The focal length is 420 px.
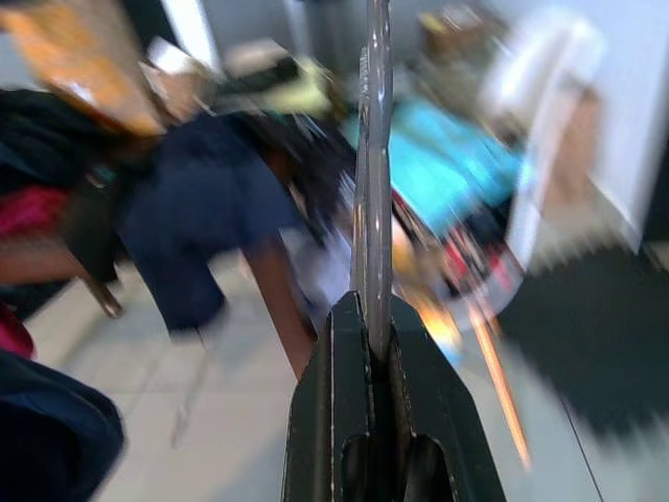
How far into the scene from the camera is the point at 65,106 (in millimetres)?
915

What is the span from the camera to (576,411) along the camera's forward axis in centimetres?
100.7

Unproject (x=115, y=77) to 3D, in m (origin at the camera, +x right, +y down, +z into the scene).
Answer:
(-0.485, -0.375, 0.948)

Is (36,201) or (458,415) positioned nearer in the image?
(458,415)

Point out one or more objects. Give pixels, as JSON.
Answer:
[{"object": "metal wire", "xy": [374, 158]}]

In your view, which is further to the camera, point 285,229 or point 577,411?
point 577,411

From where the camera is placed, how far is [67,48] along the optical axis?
0.87 meters

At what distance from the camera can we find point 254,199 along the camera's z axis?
22.80 inches

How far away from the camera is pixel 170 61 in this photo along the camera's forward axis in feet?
3.39

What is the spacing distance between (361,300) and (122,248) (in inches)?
23.88

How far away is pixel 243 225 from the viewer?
56.9 centimetres

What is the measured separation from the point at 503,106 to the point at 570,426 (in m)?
0.75

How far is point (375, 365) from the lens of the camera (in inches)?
3.09

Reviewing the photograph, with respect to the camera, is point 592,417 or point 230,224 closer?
point 230,224

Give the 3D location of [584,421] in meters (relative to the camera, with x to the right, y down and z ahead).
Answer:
(0.589, 0.412, 0.981)

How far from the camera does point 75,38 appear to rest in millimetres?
870

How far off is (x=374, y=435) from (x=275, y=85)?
0.94 meters

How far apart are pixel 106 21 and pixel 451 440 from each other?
110.3cm
